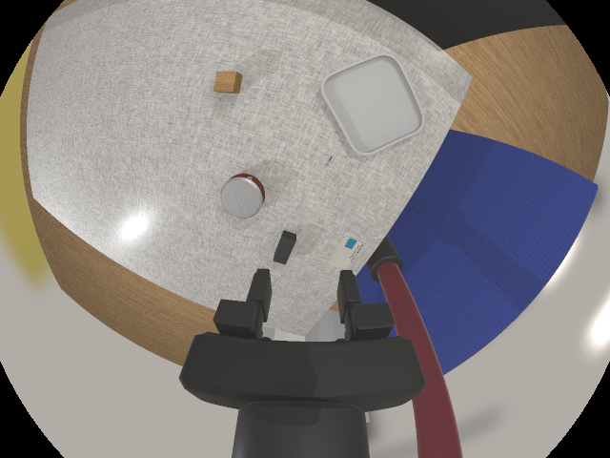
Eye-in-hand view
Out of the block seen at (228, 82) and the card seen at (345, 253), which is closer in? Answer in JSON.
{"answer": "block"}
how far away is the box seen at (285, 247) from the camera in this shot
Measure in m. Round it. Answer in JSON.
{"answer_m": 0.44}
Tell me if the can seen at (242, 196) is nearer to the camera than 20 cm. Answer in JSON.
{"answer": false}
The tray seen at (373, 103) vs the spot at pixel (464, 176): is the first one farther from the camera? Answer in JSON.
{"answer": false}
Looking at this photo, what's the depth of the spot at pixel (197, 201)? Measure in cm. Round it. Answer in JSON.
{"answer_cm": 41}
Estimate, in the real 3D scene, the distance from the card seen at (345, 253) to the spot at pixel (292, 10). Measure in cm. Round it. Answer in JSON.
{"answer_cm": 53}
